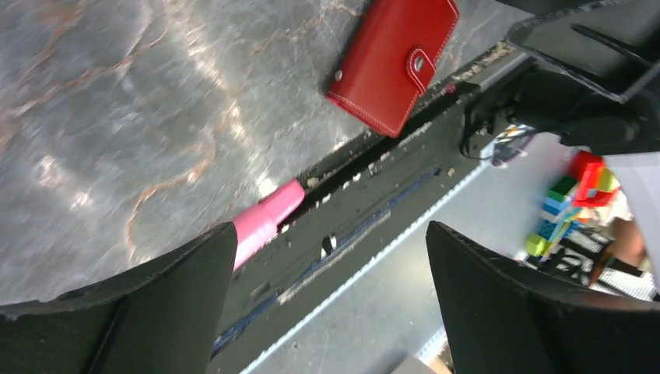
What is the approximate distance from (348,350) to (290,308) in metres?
0.161

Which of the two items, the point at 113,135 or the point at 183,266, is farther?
the point at 113,135

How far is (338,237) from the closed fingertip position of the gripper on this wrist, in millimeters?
160

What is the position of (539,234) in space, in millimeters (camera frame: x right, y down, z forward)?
(463, 103, 760)

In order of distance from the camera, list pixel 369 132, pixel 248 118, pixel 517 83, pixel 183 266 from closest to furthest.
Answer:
1. pixel 183 266
2. pixel 248 118
3. pixel 369 132
4. pixel 517 83

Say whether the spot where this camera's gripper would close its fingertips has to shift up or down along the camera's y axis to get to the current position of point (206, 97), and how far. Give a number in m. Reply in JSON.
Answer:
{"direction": "up", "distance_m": 0.067}

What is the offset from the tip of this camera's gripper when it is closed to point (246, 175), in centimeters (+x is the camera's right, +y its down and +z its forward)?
(-5.6, -2.7, 6.9)

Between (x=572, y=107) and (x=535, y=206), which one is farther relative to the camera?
(x=535, y=206)

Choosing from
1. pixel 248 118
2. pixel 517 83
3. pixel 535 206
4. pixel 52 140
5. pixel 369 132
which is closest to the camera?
pixel 52 140

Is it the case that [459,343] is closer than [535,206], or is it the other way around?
[459,343]

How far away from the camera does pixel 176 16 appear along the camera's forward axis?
155 millimetres

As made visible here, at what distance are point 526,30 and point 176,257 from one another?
23.5 centimetres

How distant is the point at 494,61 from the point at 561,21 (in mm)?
154

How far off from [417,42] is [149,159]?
0.620 ft

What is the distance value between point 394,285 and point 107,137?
35.3cm

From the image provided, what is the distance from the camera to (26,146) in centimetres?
14.3

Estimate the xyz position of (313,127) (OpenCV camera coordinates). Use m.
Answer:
(-0.016, -0.043, 0.235)

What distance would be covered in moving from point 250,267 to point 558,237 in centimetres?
80.3

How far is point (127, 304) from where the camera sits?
0.070 metres

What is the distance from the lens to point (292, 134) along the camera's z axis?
0.745 ft

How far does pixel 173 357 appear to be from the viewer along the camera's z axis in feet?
0.297

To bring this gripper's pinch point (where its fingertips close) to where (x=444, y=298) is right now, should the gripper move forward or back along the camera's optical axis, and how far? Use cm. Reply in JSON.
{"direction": "back", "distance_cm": 2.3}

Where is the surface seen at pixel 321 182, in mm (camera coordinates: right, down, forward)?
(-11, -5, 279)

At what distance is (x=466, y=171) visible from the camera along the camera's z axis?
40.5cm

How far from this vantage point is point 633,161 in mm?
314

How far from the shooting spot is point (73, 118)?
14.8 centimetres

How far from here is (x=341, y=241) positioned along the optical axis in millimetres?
311
